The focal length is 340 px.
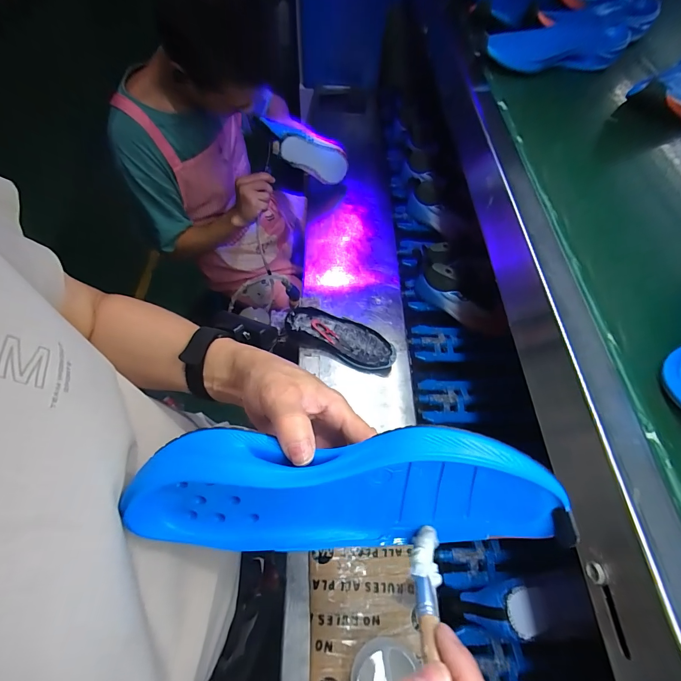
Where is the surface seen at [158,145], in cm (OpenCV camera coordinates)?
(-39.2, -42.0, 74.0)

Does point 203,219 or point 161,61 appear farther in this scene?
point 203,219

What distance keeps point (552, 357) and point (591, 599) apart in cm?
42.3

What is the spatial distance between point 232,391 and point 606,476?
0.718 m

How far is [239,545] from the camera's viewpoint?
244mm

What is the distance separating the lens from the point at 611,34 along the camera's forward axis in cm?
63.6

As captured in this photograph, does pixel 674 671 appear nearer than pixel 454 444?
No

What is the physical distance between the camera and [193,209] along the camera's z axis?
93.2cm

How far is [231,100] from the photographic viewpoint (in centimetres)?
66.4

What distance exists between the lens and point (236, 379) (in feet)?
1.021

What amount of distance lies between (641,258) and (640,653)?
55.4cm

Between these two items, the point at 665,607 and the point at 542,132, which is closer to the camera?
the point at 665,607

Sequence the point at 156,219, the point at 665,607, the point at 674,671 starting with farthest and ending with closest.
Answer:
1. the point at 156,219
2. the point at 674,671
3. the point at 665,607

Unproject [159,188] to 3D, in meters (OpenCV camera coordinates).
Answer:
(-0.404, -0.340, 0.766)

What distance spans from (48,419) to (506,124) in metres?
0.684

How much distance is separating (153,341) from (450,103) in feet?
3.564

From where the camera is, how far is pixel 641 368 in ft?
1.058

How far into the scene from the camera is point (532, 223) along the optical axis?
1.341 ft

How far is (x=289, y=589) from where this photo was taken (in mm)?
545

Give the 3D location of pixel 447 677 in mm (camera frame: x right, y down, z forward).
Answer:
(52, 164, 168)

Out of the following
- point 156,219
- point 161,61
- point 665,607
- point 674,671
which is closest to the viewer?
point 665,607

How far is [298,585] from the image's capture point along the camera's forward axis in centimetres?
54.7

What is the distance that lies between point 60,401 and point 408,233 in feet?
3.238
